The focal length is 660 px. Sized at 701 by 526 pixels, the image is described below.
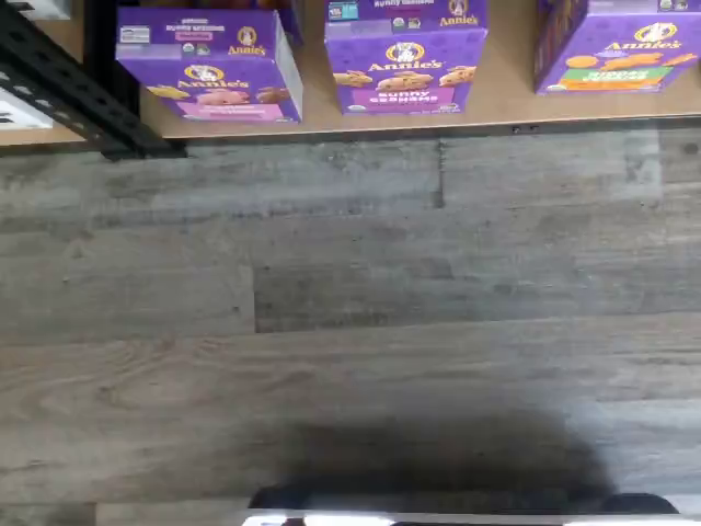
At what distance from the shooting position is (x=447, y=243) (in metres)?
0.809

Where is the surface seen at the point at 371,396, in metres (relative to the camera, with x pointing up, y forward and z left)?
(-0.146, 0.795, -0.014)

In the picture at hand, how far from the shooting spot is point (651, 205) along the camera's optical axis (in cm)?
80.4

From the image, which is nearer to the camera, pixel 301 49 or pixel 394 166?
pixel 301 49

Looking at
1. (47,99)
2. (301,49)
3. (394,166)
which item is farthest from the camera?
(394,166)

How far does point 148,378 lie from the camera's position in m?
0.813

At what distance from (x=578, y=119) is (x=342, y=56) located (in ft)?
1.038

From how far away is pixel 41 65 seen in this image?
0.554 metres

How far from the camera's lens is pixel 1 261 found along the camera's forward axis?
83.9 centimetres

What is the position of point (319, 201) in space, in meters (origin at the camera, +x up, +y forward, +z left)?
(0.092, 0.824, 0.051)

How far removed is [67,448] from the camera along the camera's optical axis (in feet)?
2.655

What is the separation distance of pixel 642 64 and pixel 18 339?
780 millimetres

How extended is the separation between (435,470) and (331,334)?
202 mm

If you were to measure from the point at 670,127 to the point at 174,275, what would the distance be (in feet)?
2.092

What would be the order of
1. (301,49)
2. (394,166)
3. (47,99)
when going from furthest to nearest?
(394,166)
(301,49)
(47,99)

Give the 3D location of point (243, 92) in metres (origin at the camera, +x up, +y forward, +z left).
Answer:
(0.177, 0.645, 0.113)

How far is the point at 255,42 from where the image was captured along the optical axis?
22.22 inches

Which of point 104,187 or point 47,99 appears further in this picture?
point 104,187

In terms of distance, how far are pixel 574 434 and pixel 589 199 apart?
0.921 ft

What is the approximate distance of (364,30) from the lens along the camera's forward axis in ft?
1.842

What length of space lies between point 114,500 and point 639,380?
640 mm

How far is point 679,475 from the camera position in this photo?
2.519 feet
